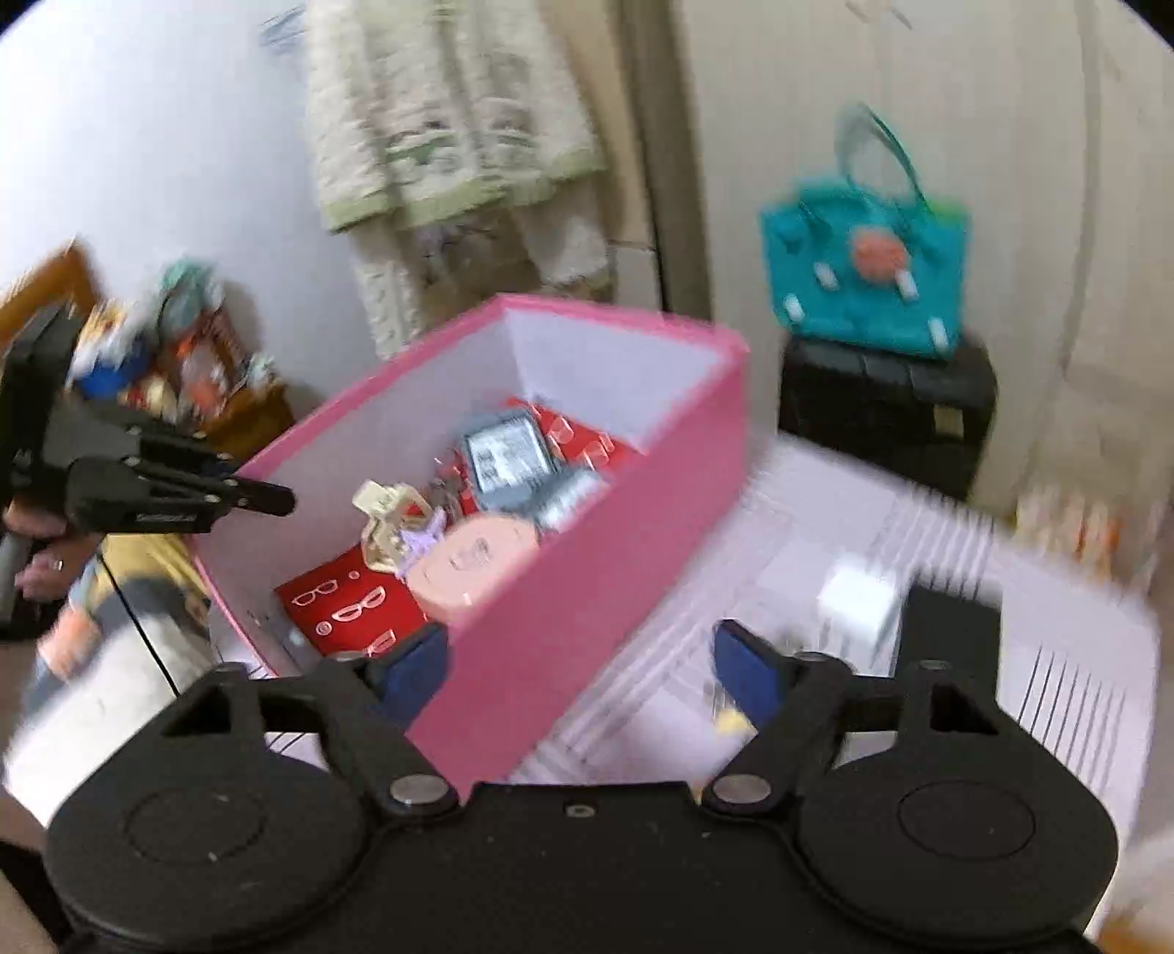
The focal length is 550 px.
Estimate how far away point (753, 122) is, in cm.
71.4
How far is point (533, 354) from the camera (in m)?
0.412
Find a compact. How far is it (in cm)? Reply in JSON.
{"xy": [478, 562], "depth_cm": 28.6}
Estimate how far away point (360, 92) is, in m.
0.661
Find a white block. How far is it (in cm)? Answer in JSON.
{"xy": [859, 606], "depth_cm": 25.5}
